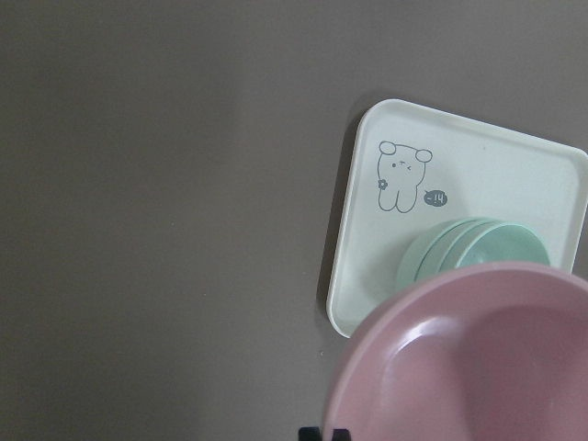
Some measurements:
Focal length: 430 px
**Question:** Please tell me the depth of the spot at pixel (480, 199) as seen from the camera. Measure in centimetres.
**Answer:** Close to 44.2 cm.

**Question:** Please tell me the depth of the pink bowl at (477, 367) as seen from the camera. Measure in centimetres.
**Answer:** Close to 21.5 cm.

**Question:** Please tell me the depth of the spot at pixel (22, 106) as seen from the camera. Measure in centimetres.
**Answer:** Close to 28.6 cm.

**Question:** Please tell me the depth of the spot at pixel (344, 287) as seen from the camera. Measure in centimetres.
**Answer:** Close to 39.8 cm.

**Question:** Please tell me the depth of the spot at pixel (63, 356) as seen from the camera. Measure in centimetres.
**Answer:** Close to 32.0 cm.

**Question:** Please tell me the depth of the spot at pixel (193, 195) as seen from the camera. Measure in centimetres.
**Answer:** Close to 33.6 cm.

